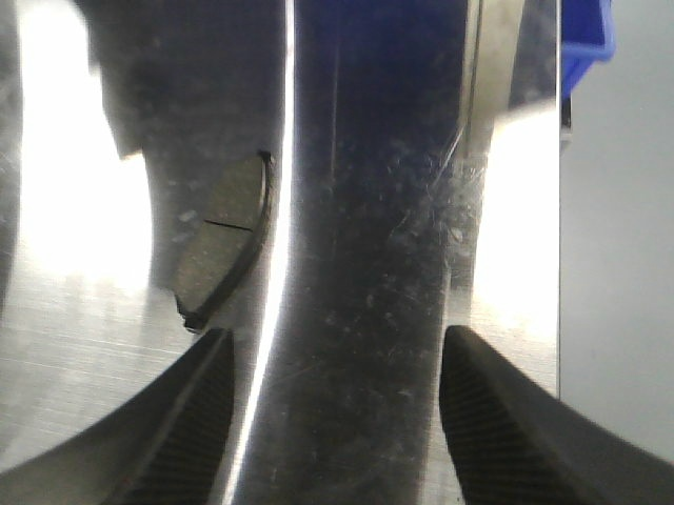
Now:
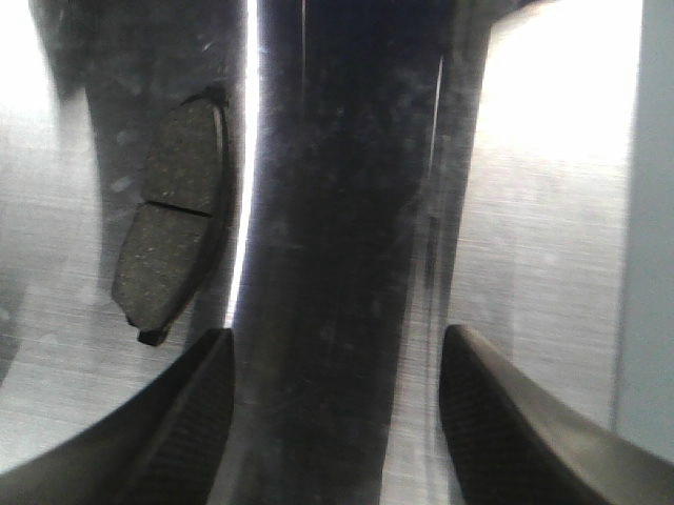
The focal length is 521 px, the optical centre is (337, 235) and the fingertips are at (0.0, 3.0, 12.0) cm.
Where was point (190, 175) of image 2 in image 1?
[240, 202]
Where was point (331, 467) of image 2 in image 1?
[329, 428]
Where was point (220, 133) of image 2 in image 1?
[264, 177]
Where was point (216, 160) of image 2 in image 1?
[260, 195]
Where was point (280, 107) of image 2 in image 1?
[308, 165]
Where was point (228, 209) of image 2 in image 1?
[263, 231]
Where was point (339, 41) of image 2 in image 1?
[352, 123]
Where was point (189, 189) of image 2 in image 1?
[238, 212]
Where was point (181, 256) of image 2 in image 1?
[226, 257]
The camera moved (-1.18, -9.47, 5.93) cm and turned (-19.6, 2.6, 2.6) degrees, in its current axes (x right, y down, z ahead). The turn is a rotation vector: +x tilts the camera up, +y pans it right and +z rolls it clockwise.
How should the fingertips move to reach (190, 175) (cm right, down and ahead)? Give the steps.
Same point in image 1: (240, 202)
Lens distortion: small
Corrected for the turn = (240, 202) rotated by (19.6, -2.6, -2.6) degrees = (200, 16)
Shift in y = 16 - 175 = -159 px
Pixels from centre = 16 - 235 = -219 px
Depth = (focal length * move down - pixels from centre * move ahead) / shift = (521 * (-9.47) - (-219) * 5.93) / (-159) = (-4933.87 - (-1298.67)) / (-159) = -3635.2 / (-159) = 22.9 cm
Right of the camera = (x - centre x) * depth / focal length = (190 - 337) * 22.9 / 521 = -6.5 cm
Down from the camera = (y - centre y) * depth / focal length = (175 - 235) * 22.9 / 521 = -2.6 cm
Offset = (right, down, depth) - fingertips = (-6.5, -2.6, 22.9) - (0.0, 3.0, 12.0) = (-6.5, -5.6, 10.9) cm
If I closed now, would that point be between the fingertips? no
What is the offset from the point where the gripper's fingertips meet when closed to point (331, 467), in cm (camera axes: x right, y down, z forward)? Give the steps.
Same point in image 1: (329, 428)
Lens distortion: small
Corrected for the turn = (329, 428) rotated by (19.6, -2.6, -2.6) degrees = (311, 242)
Shift in y = 242 - 467 = -225 px
Pixels from centre = 242 - 235 = 7 px
Depth = (focal length * move down - pixels from centre * move ahead) / shift = (521 * (-9.47) - 7 * 5.93) / (-225) = (-4933.87 - 41.51) / (-225) = -4975.38 / (-225) = 22.1 cm
Right of the camera = (x - centre x) * depth / focal length = (331 - 337) * 22.1 / 521 = -0.3 cm
Down from the camera = (y - centre y) * depth / focal length = (467 - 235) * 22.1 / 521 = 9.8 cm
Offset = (right, down, depth) - fingertips = (-0.3, 9.8, 22.1) - (0.0, 3.0, 12.0) = (-0.3, 6.8, 10.1) cm
If I closed now, would that point be between the fingertips? no
